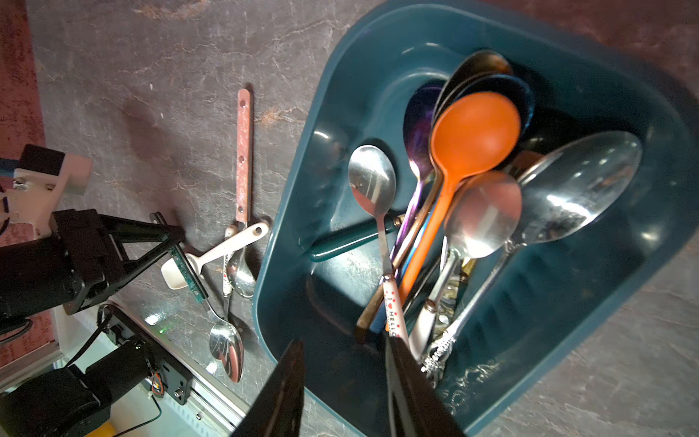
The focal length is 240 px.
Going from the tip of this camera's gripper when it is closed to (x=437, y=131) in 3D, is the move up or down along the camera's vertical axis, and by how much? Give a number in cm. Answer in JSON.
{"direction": "up", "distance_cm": 9.2}

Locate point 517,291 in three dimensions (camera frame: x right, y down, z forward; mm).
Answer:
(108, 45, 153)

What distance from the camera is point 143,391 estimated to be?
450mm

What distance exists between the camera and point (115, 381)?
0.353 meters

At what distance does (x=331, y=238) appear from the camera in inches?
8.43

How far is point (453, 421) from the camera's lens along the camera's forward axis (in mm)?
61

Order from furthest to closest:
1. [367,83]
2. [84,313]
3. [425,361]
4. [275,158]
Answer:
[84,313] > [275,158] > [425,361] > [367,83]

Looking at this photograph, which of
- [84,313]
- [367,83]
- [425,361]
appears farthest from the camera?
[84,313]

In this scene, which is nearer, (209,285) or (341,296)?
(341,296)

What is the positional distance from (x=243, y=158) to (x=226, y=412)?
363 millimetres

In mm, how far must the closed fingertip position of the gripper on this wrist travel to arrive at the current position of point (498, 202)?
105

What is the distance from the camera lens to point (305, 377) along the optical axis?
19.9 cm

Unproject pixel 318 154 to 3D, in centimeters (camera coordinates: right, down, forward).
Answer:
(-1.7, -3.5, 15.3)

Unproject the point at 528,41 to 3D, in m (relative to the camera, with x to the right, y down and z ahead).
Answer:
(0.072, -0.063, 0.095)

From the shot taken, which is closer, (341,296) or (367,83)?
(367,83)

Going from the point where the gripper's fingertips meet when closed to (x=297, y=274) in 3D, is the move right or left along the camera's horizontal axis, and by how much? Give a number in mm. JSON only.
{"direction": "left", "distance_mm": 46}

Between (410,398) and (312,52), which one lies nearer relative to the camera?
(410,398)

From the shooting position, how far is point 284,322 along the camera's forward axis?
0.218 metres

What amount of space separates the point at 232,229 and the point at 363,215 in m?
0.147

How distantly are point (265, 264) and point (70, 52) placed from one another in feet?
1.252

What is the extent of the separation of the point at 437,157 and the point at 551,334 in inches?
3.97

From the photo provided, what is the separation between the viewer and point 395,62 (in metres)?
0.152

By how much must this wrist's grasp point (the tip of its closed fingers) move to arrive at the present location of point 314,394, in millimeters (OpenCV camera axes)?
(-24, 81, 96)

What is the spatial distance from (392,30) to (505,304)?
0.165m

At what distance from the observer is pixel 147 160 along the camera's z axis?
0.977 feet

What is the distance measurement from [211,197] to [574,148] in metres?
0.300

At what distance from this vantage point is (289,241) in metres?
0.183
